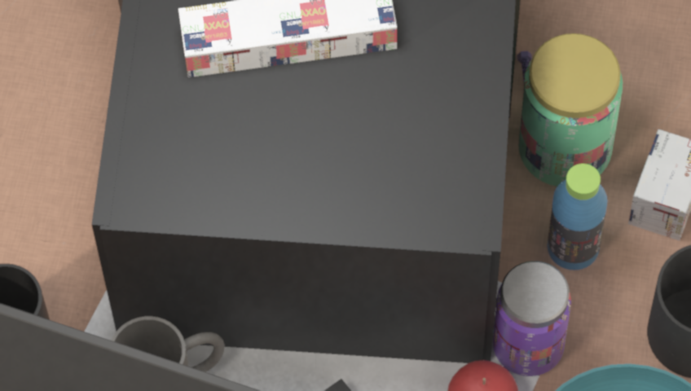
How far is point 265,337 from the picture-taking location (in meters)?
2.354

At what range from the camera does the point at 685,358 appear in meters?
2.326

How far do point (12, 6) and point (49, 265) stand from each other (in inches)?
11.44

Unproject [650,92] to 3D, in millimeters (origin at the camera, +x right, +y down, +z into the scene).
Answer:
(296, -100, 2497)

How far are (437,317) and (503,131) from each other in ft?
0.607

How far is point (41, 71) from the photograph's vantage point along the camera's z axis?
2.517 m

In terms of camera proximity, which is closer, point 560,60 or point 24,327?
point 24,327

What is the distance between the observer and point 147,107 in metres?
2.231

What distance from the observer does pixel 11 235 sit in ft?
7.993

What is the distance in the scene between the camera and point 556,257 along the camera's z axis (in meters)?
2.403

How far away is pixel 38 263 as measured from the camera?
2422 mm

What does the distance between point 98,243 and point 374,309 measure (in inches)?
10.06

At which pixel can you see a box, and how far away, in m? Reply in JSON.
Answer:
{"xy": [664, 187], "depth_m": 2.382}

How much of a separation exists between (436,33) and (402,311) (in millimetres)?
248

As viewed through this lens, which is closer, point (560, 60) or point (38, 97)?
point (560, 60)

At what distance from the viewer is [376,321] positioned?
2.302 m

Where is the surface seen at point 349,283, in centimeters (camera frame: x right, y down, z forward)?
(0.4, 7.6, 223.4)

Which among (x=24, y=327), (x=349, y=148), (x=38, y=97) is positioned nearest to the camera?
(x=24, y=327)
